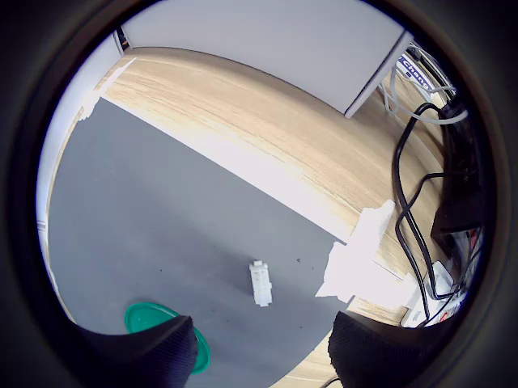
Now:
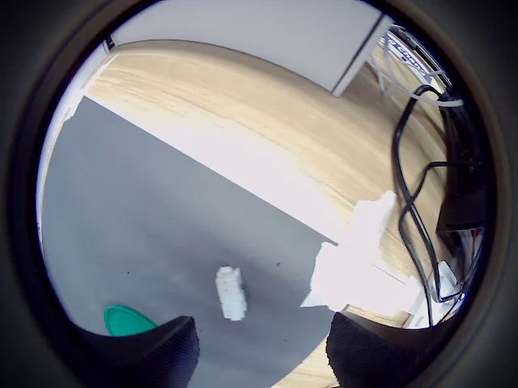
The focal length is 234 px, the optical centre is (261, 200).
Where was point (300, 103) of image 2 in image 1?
[317, 124]
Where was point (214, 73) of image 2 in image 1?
[241, 92]
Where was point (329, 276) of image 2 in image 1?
[338, 270]
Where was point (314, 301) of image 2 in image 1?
[325, 292]
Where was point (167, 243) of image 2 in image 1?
[203, 242]
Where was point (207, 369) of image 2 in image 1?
[228, 358]
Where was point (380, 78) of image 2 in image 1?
[386, 98]
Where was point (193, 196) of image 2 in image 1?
[228, 202]
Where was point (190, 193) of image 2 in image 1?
[225, 200]
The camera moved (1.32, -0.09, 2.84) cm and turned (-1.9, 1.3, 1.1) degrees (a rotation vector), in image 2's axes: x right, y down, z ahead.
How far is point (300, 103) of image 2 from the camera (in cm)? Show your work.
In image 1: (317, 124)
Lens distortion: too large to triangulate
Depth ~ 14.3 cm
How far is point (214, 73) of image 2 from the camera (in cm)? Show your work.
In image 1: (241, 92)
Lens distortion: too large to triangulate
Depth ~ 14.3 cm
